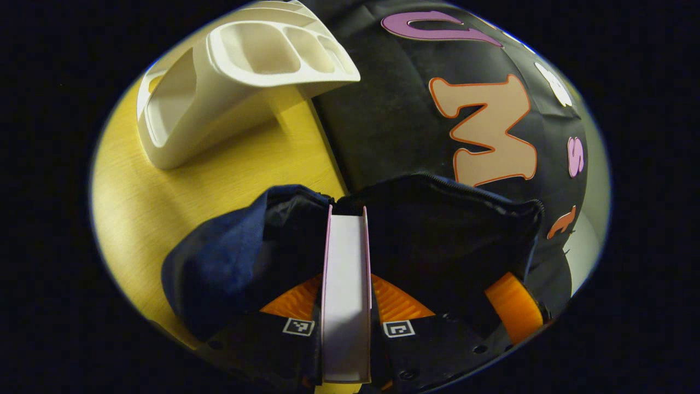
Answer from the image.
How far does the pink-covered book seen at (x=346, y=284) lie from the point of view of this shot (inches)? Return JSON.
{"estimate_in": 4.1}

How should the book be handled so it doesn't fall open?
Keep it firmly closed

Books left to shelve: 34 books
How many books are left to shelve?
There are 34 books left to shelve.

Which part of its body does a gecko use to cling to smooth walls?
A gecko clings to smooth walls with its toe pads.

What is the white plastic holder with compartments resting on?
A yellowish wooden surface

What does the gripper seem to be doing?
Picking up or placing a book

